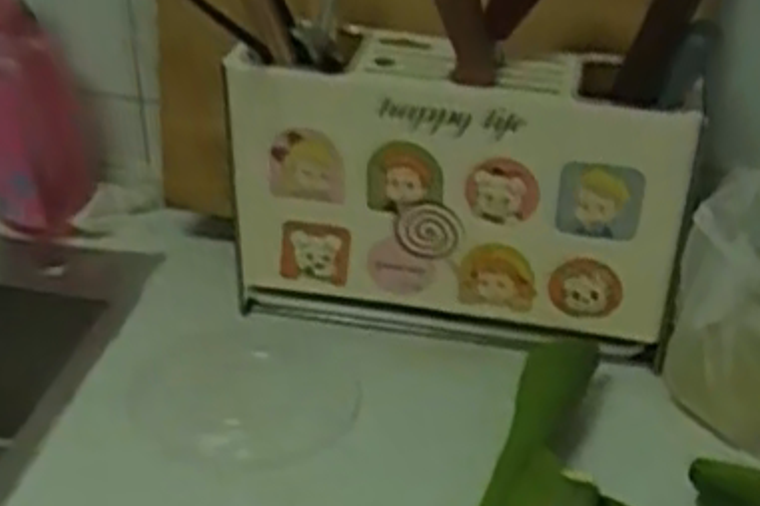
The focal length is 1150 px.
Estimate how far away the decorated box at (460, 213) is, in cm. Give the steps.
Endpoints: (231, 157), (686, 214)
Real size ≈ 37.0 cm
Size in the image = √((686 - 231)² + (214 - 157)²) = 459 px
Depth = focal length · real size / size in the image = 1150 · 37.0 / 459 = 92.7 cm
